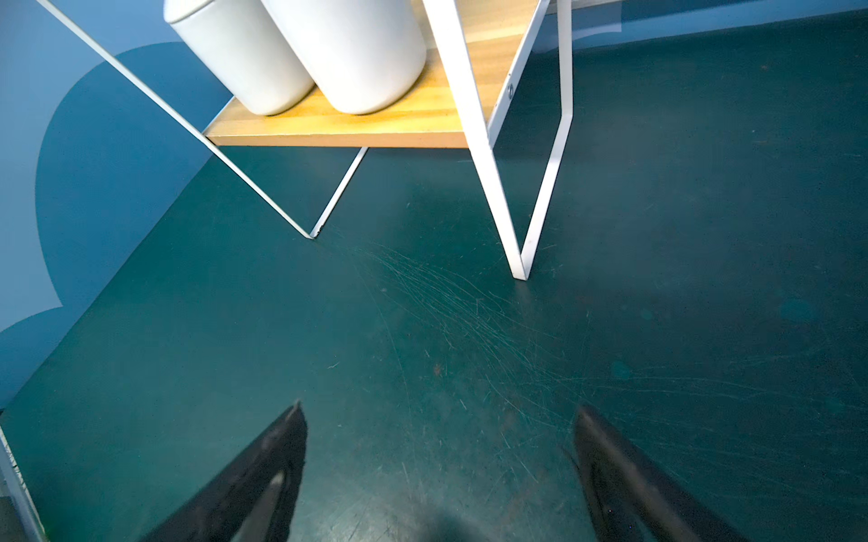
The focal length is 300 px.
[INFO] the white canister at x=230, y=32 in-plane end effector correction (centimeters; count right and up as positive): (-14.3, +12.3)
[INFO] forward distance from the gripper tips along the tool axis to the white canister at x=230, y=32 (centimeters): 19.0
